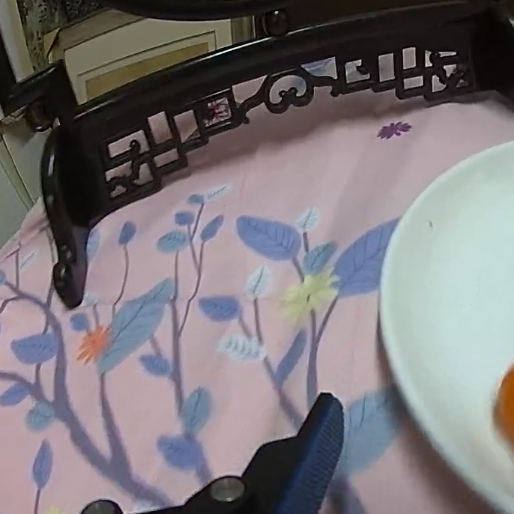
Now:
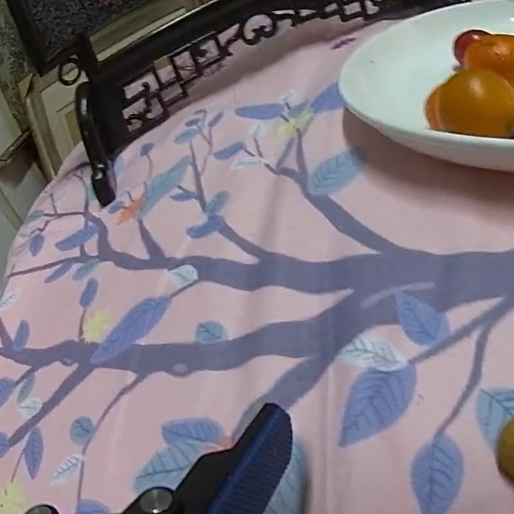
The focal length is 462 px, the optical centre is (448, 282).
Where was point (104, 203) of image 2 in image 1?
[68, 305]
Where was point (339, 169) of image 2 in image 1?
[364, 427]
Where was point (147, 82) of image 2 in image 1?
[136, 140]
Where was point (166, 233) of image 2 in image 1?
[132, 427]
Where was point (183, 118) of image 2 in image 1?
[175, 200]
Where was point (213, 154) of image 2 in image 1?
[199, 302]
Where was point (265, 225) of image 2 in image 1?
hidden
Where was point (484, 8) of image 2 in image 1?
out of view
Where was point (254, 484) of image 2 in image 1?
on the gripper
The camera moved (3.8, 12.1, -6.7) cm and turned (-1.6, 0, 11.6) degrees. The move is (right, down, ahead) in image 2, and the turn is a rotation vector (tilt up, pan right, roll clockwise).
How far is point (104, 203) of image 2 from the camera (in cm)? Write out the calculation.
Same point in image 1: (68, 305)
Lens distortion: too large to triangulate
Estimated depth ≈ 29.0 cm
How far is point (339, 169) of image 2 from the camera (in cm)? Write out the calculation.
Same point in image 1: (364, 427)
Lens distortion: too large to triangulate
Estimated depth ≈ 24.5 cm
